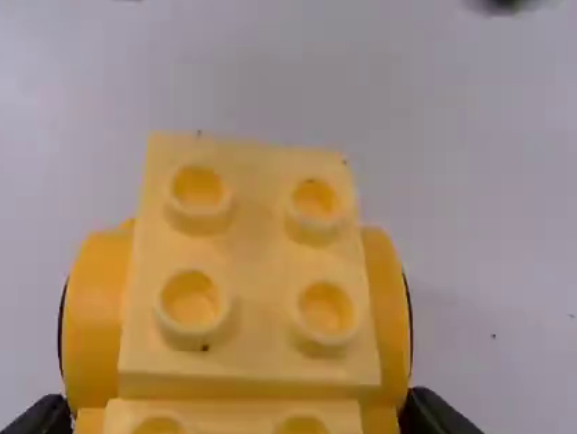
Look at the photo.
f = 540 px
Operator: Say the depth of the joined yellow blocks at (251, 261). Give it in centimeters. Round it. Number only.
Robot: 7
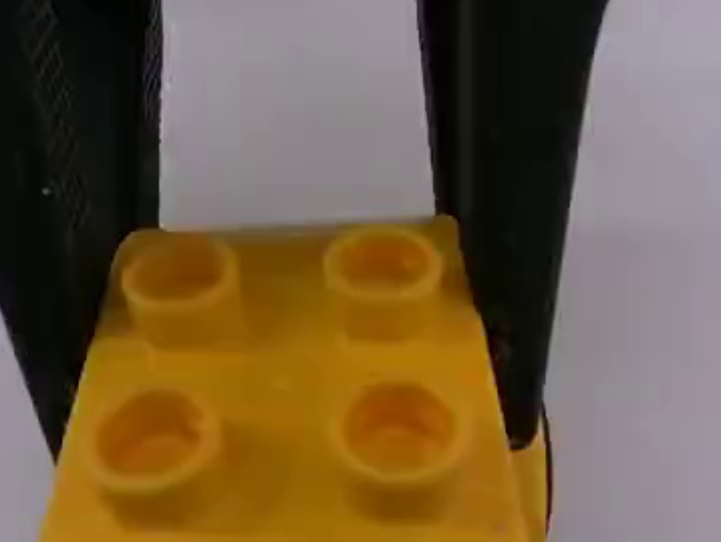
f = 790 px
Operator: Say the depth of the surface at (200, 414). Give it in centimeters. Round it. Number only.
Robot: 6
